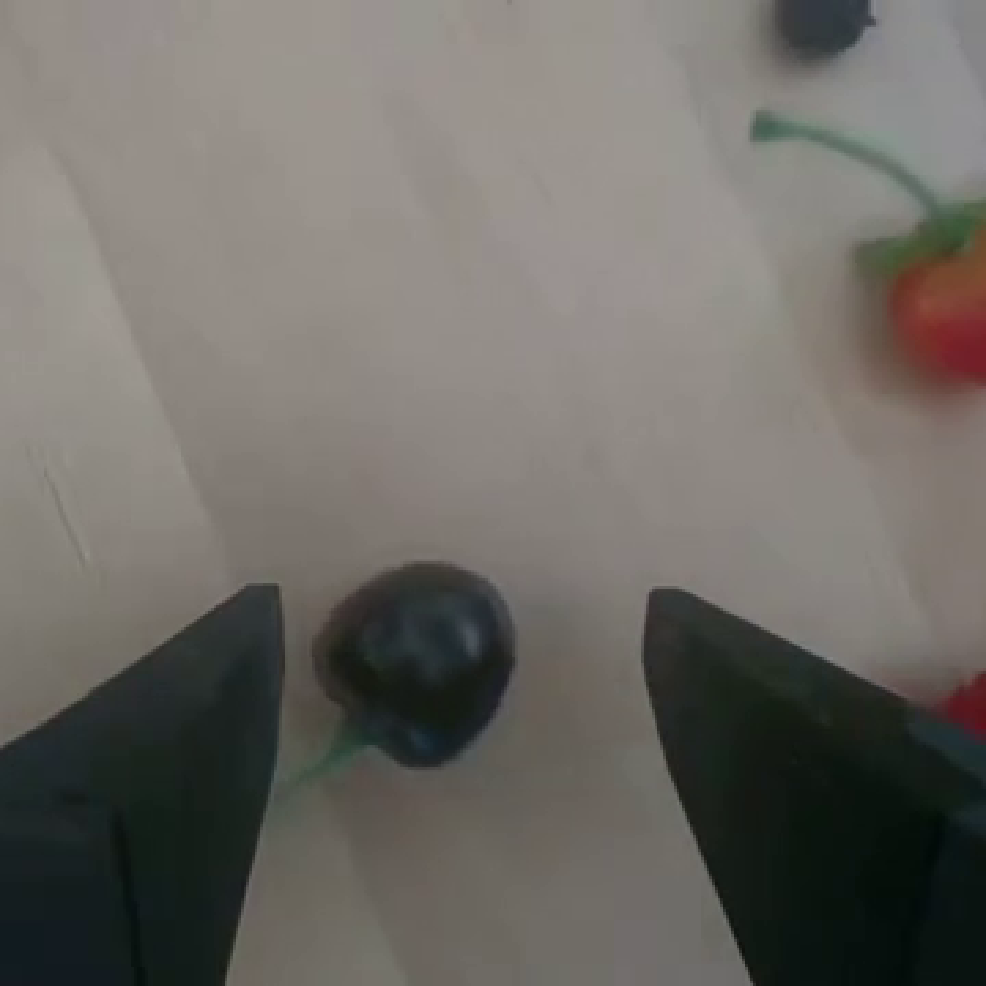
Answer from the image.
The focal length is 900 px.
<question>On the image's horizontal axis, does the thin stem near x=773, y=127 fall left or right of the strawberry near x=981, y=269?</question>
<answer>Left</answer>
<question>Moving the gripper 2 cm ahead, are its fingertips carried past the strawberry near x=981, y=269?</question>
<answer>No</answer>
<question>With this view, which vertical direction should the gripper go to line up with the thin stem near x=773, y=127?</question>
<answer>Up</answer>
